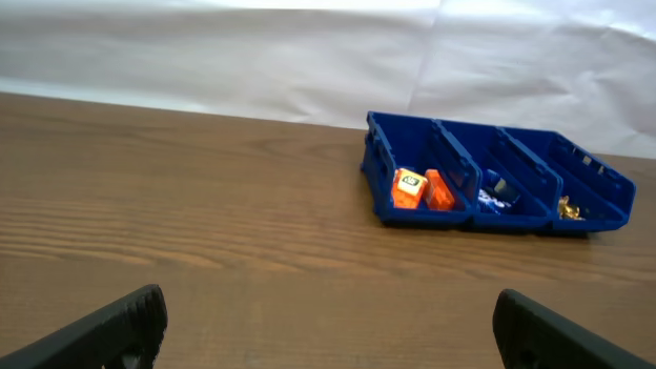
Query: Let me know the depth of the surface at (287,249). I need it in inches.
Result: 13.5 inches
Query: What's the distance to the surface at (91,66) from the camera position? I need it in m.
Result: 0.539 meters
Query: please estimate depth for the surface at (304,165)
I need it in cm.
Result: 48.6 centimeters
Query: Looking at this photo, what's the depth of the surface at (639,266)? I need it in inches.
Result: 15.7 inches
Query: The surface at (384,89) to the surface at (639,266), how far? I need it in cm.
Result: 41.1 centimeters
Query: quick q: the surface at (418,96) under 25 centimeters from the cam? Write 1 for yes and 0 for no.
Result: 0
